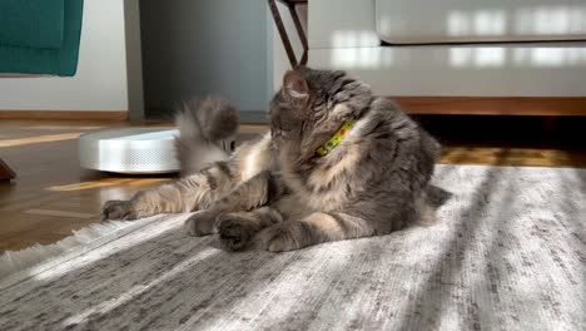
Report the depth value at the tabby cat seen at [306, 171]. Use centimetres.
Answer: 149.2 cm
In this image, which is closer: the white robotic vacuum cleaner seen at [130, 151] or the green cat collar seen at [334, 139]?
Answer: The green cat collar
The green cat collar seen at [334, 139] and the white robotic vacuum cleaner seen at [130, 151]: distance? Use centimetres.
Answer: 58.9 cm
